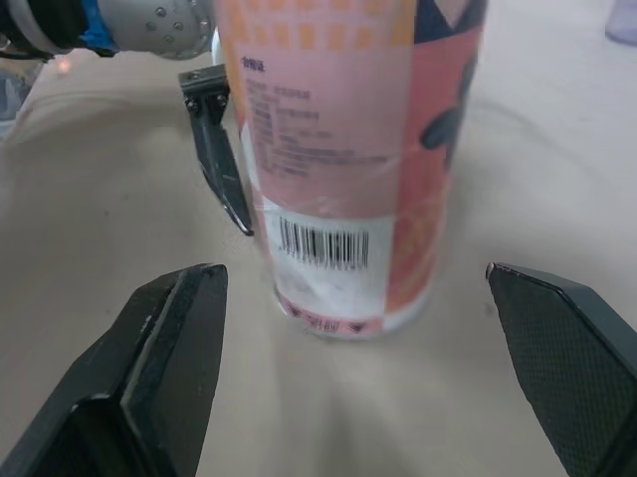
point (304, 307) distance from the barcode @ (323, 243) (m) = 0.03
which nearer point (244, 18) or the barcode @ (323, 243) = point (244, 18)
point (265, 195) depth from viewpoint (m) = 0.10
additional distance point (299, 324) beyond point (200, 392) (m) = 0.06
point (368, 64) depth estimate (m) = 0.07
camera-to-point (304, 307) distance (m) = 0.13
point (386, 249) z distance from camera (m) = 0.11
